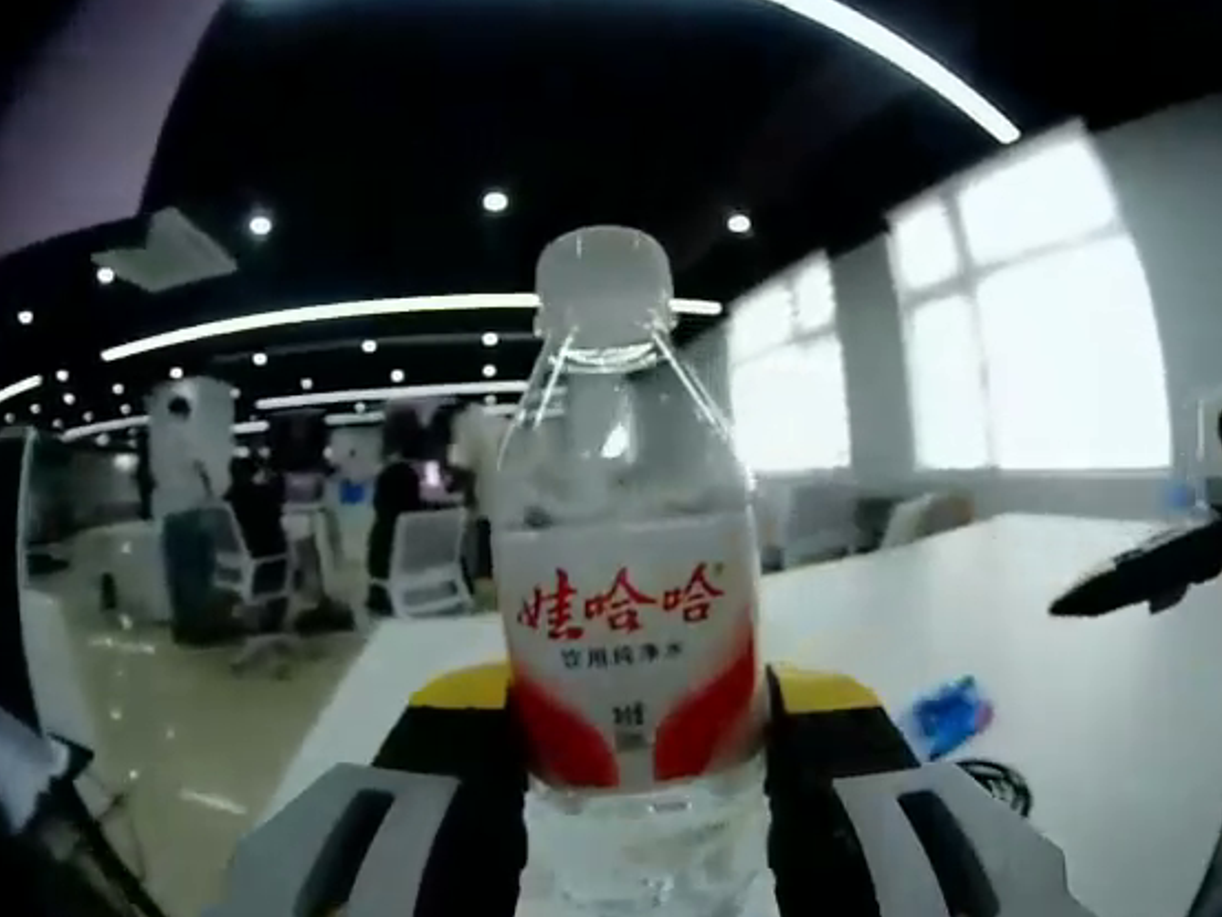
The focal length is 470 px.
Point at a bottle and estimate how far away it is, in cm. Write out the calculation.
Location: (624, 502)
Edge pixels: (499, 590), (757, 573)
Size in the image = √((757 − 499)² + (590 − 573)²) = 259 px
True size ≈ 4.7 cm
Depth = focal length × true size ÷ size in the image = 470 × 4.7 ÷ 259 = 8.5 cm
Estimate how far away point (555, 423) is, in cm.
8.5
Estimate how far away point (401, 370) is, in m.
5.146
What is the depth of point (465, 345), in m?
5.409
